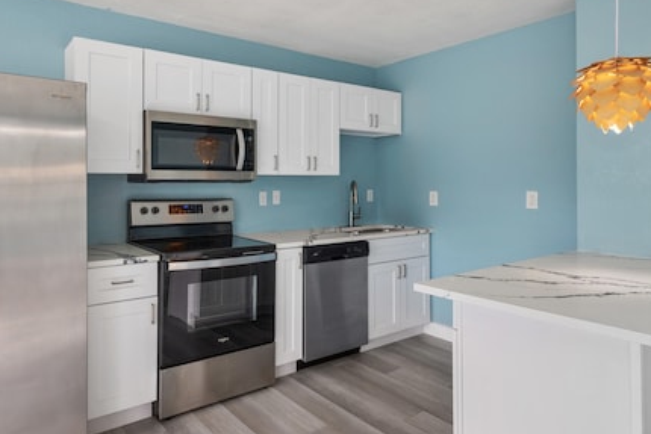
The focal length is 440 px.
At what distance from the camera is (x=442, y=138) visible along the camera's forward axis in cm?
393

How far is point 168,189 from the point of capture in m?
3.05

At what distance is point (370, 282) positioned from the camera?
3609 millimetres

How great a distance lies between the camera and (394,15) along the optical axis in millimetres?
3031

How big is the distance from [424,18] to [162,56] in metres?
1.83

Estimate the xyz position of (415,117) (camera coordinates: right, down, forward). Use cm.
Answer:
(81, -93, 411)

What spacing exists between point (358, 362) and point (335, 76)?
8.16ft

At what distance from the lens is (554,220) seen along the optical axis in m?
3.30

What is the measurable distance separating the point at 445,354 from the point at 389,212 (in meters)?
1.37

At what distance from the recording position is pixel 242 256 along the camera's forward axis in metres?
2.76

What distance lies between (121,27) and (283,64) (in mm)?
1361

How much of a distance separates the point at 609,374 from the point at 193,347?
2.02 m

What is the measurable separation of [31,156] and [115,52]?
0.94 m

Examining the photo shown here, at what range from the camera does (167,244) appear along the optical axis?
110 inches

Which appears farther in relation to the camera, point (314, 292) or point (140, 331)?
point (314, 292)

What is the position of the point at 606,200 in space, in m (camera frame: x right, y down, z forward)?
(1.59, -0.11, 2.70)

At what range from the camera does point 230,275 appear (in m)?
2.73

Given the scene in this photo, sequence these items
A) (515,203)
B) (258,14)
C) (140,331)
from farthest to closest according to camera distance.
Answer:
1. (515,203)
2. (258,14)
3. (140,331)

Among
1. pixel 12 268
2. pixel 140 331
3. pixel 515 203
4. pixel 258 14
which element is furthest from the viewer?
pixel 515 203

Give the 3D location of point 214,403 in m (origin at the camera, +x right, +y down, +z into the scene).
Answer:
(-0.69, 1.13, 2.77)

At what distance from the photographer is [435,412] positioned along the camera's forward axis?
9.17ft

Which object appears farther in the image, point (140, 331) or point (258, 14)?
point (258, 14)

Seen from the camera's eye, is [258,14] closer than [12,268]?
No
